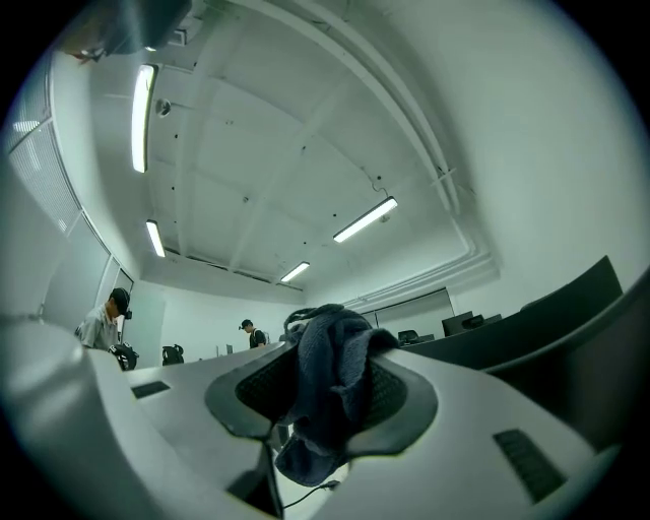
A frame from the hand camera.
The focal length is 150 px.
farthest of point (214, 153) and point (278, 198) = Point (278, 198)
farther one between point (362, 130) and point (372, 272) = Point (372, 272)
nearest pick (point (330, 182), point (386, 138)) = Point (386, 138)
